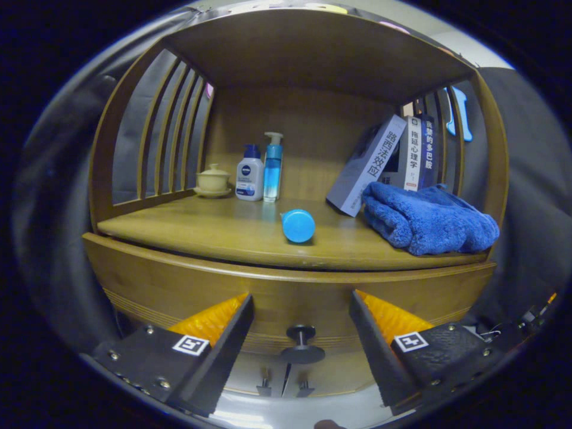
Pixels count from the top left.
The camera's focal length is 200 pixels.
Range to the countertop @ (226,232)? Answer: 21.0 cm.
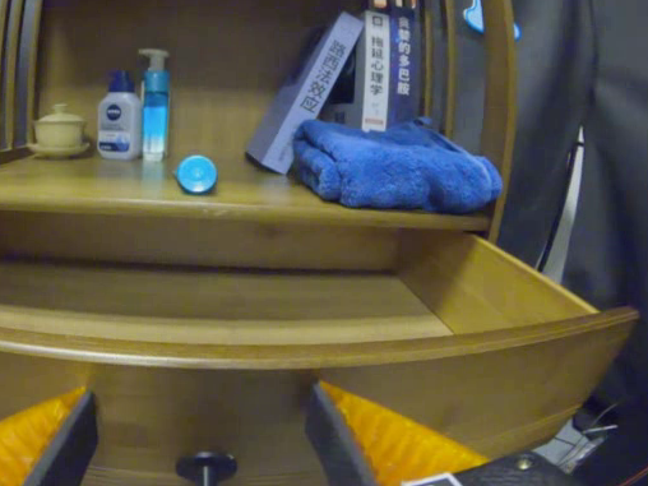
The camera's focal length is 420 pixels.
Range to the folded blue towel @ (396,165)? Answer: 34.4 cm.
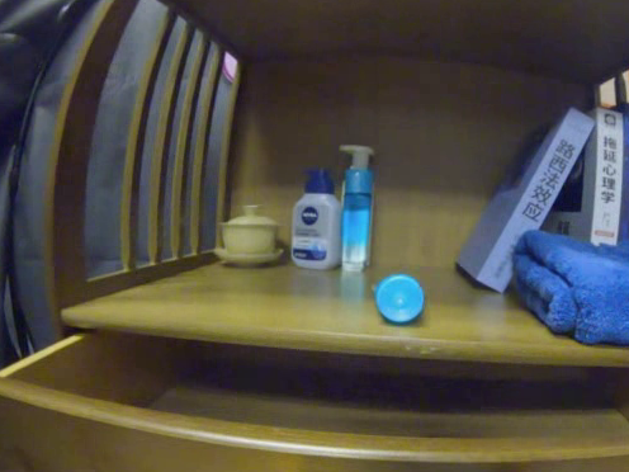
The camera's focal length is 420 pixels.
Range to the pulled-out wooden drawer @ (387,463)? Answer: 12.1 cm.
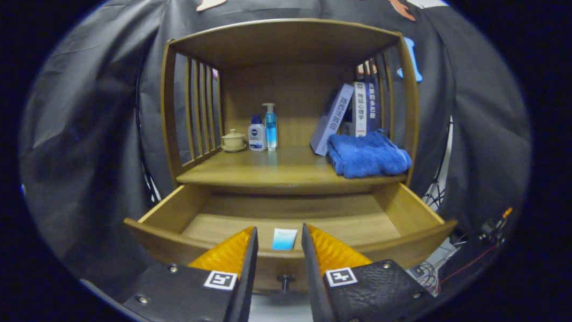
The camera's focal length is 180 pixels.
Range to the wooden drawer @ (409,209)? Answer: 28.8 cm.
